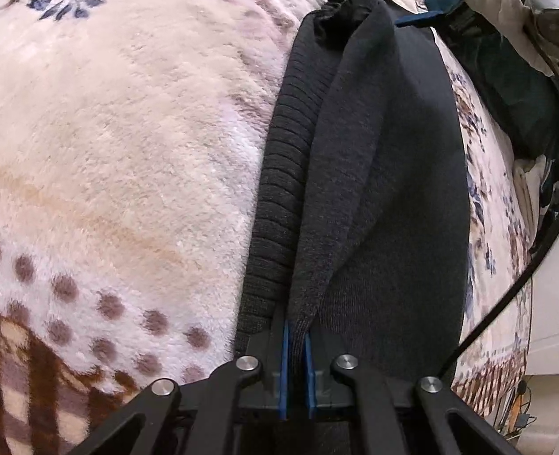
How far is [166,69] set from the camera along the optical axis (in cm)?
11.8

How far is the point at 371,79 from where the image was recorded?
168 mm

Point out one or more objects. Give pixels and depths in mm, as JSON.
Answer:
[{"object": "dark knit garment", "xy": [383, 185], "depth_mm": 167}, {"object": "floral blanket", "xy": [113, 136], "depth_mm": 100}]

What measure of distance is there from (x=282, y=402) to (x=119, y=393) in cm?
7.3

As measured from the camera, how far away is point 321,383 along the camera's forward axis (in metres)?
0.072

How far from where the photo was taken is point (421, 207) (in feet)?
0.609

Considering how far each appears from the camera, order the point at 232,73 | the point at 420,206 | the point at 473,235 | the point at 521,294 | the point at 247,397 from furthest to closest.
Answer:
the point at 521,294 > the point at 473,235 > the point at 420,206 > the point at 232,73 > the point at 247,397

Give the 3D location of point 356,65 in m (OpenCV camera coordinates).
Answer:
(0.053, -0.115, 0.163)

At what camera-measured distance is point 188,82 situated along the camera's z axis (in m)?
0.124

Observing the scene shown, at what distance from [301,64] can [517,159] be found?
0.953m

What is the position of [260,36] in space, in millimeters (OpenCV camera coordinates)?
(-16, -137, 160)

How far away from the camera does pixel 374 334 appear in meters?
0.152

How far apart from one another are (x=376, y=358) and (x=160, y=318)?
0.422ft

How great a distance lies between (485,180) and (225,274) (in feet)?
1.560

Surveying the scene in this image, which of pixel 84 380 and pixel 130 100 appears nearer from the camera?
pixel 84 380

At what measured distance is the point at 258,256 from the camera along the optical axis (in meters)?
0.126

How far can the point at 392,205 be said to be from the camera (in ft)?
0.559

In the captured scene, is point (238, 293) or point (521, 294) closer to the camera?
point (238, 293)
